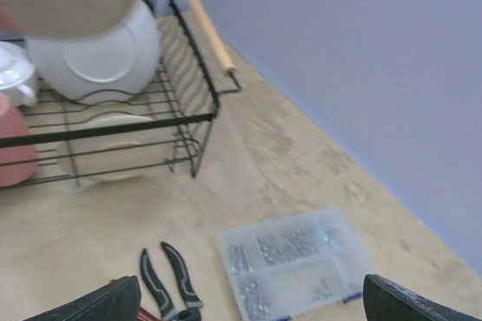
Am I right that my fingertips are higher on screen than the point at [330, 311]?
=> Yes.
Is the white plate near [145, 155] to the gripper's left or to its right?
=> Looks like left.
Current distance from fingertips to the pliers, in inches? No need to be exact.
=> The pliers are 14 inches away.
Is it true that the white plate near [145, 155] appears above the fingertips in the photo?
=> Yes.
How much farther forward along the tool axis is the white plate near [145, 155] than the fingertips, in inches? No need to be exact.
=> The white plate near [145, 155]: 13 inches.
